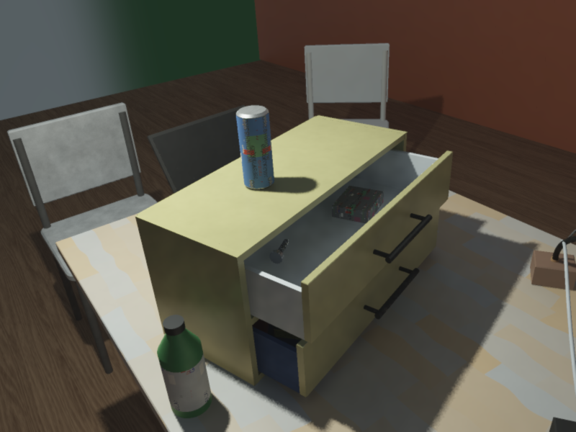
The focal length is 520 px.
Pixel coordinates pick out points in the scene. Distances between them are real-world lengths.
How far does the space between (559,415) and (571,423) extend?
82 mm

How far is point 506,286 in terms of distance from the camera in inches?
40.36

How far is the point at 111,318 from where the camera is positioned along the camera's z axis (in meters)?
1.016

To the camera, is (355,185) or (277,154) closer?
(277,154)

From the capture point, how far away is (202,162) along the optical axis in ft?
4.726

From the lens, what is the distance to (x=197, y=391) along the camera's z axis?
78.3 centimetres

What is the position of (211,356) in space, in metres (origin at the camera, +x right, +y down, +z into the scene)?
(-0.131, 0.239, 0.893)

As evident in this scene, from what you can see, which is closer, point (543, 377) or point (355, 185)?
point (543, 377)

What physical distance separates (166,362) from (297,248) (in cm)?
31.1

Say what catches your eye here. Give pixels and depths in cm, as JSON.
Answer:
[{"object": "bottle", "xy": [183, 369], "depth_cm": 75.2}, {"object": "bolt", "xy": [279, 253], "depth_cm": 89.3}, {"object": "box", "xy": [358, 204], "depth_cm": 101.4}, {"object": "can", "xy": [255, 147], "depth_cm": 84.9}]

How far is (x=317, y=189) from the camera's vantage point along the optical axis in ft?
2.895

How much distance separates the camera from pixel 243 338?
0.804m

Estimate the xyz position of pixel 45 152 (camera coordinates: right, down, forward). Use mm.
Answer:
(-876, -230, 1890)

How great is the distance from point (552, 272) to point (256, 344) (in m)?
0.586

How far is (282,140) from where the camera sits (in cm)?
107.7

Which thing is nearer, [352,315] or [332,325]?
[332,325]

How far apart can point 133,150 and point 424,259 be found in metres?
1.375

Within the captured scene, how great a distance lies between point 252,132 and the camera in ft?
2.742
